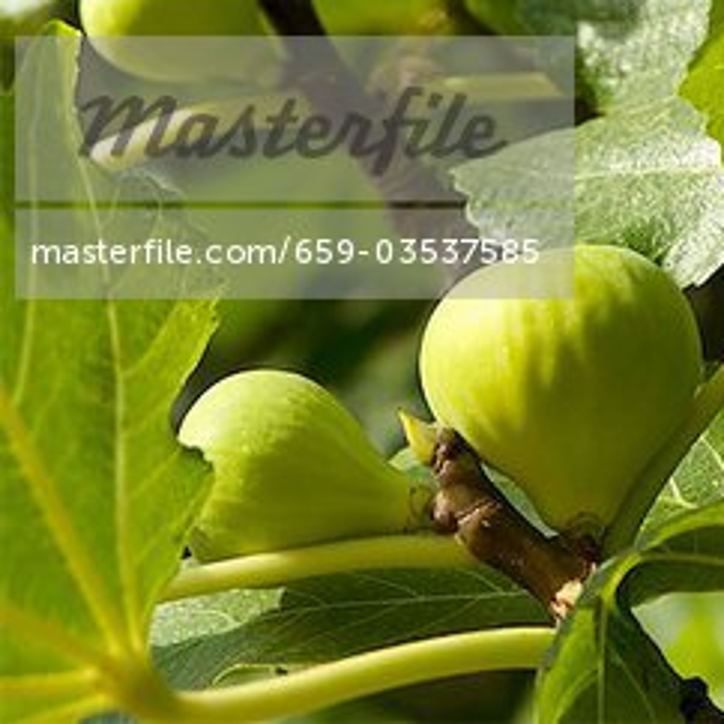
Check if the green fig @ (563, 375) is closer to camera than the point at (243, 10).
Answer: yes
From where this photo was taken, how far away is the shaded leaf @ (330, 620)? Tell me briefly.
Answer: Somewhere near 60.9cm.
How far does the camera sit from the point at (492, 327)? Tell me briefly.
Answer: 59.2cm, roughly.
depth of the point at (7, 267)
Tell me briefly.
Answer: 57.6cm, roughly.
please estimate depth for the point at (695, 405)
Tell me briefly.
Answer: 60.3cm.
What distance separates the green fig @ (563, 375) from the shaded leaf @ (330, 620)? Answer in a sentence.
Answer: It comes to 5.8cm.
